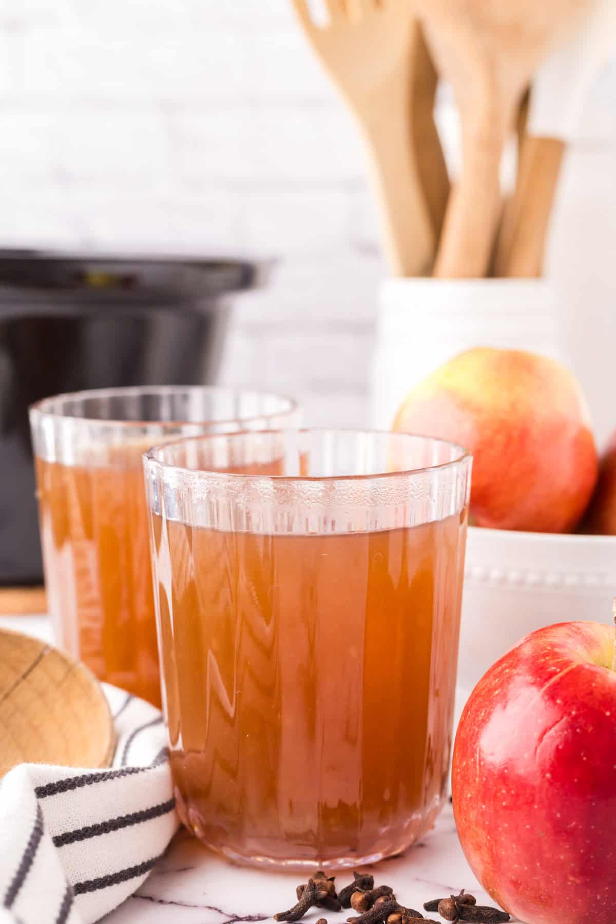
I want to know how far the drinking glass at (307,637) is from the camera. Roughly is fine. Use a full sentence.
The drinking glass at (307,637) appears at a camera distance of 397 mm.
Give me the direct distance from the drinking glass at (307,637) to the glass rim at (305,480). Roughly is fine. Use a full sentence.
The vector from the drinking glass at (307,637) to the glass rim at (305,480) has a length of 42 mm.
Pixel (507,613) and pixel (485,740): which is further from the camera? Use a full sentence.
Of the two, pixel (507,613) and pixel (485,740), the farther is pixel (507,613).
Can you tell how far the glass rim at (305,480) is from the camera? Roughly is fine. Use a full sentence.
The estimated depth of the glass rim at (305,480) from the camera is 391 mm.
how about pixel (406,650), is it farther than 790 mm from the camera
No.
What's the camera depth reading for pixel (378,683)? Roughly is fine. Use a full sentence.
In this image, the depth of pixel (378,683) is roughly 404 mm.
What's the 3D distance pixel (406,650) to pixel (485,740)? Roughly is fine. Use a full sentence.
The actual distance between pixel (406,650) and pixel (485,740) is close to 38 mm.
